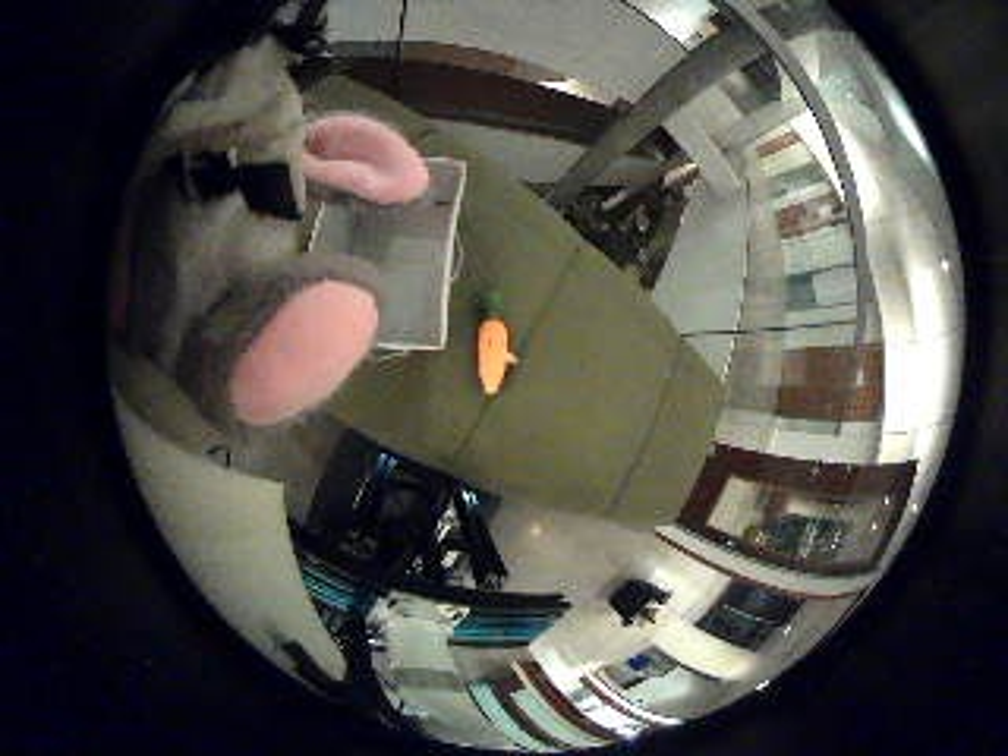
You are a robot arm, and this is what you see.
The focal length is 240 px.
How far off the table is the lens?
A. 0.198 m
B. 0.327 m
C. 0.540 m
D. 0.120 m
C.
